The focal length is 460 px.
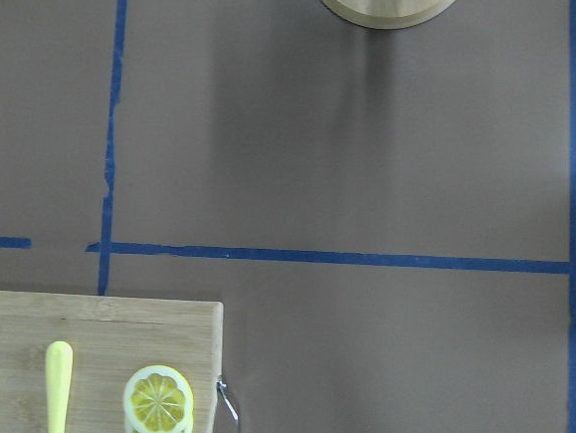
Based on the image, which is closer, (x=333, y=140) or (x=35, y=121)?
(x=333, y=140)

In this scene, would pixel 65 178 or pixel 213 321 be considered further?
pixel 65 178

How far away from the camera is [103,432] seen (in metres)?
0.394

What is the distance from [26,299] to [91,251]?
67 mm

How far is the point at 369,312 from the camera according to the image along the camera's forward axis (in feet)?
1.276

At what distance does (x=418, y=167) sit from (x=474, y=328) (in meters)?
0.141

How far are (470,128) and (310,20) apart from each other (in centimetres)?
16.8

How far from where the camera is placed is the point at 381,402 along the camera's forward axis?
38.5 centimetres

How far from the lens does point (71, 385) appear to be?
39.9cm

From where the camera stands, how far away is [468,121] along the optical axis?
386 mm

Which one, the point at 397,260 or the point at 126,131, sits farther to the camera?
the point at 126,131

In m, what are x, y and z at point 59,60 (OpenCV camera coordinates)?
(-0.215, -0.147, 0.431)

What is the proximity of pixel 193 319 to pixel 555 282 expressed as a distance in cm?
30.0

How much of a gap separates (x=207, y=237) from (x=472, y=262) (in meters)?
0.226

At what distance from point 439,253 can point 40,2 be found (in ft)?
1.430

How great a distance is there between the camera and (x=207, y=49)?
41.5 cm

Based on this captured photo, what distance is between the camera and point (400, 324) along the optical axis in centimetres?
38.6

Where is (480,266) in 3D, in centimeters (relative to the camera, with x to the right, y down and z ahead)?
(16.0, 4.1, 38.0)

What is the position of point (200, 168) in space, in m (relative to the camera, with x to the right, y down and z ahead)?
(-0.078, -0.043, 0.411)

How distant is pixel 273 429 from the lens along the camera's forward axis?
394 millimetres

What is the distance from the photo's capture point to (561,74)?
37.9 centimetres
